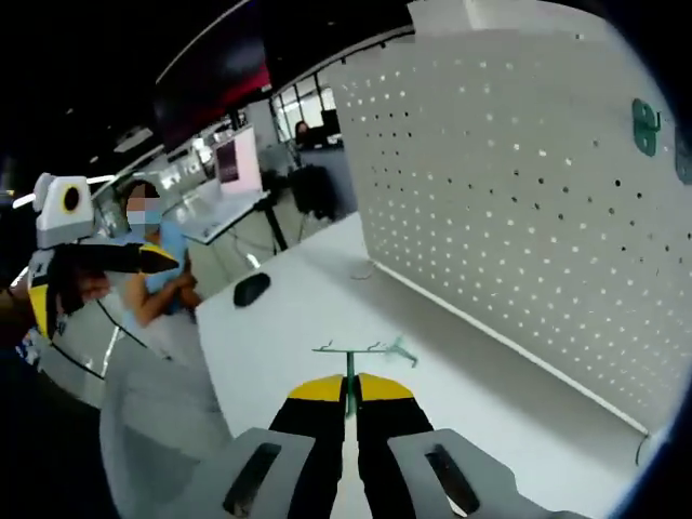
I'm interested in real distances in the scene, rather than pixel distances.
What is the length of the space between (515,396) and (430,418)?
116mm

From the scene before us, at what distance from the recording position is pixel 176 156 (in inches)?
127.22

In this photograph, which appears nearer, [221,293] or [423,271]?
[423,271]

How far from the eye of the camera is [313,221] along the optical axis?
2.71 m

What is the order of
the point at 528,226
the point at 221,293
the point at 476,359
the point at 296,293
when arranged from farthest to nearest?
the point at 221,293 → the point at 296,293 → the point at 476,359 → the point at 528,226

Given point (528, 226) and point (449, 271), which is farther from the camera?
point (449, 271)

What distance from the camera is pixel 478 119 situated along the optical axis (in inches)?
6.10

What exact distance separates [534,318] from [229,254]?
280.1 centimetres

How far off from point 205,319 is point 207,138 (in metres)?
4.71

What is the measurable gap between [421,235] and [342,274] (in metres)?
0.20

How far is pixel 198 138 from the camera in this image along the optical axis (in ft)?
10.87

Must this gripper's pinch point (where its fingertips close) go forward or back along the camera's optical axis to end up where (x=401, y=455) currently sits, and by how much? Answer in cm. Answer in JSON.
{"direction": "back", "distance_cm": 8.2}

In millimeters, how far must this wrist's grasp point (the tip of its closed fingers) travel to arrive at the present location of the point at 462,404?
190

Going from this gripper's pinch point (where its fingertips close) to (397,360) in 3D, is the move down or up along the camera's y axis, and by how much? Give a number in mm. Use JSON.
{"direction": "down", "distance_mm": 72}

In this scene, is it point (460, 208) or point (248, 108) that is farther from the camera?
point (248, 108)

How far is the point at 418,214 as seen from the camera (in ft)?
0.97

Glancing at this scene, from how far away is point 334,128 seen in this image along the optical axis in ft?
8.11

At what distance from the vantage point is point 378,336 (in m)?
0.33

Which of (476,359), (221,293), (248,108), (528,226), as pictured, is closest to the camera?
(528,226)

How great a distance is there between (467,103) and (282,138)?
5.45 m

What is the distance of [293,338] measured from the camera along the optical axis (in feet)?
1.18

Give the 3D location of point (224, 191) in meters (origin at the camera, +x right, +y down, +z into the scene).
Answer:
(-0.520, -0.315, 0.807)

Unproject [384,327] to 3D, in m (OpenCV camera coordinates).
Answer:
(0.052, 0.091, 0.344)

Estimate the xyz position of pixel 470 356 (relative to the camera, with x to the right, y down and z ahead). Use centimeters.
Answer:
(16.5, 12.0, 26.7)

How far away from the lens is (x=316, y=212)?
2673 mm

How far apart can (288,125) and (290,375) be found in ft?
18.73

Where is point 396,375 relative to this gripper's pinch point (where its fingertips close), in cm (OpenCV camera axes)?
(4.9, 8.7, 14.8)
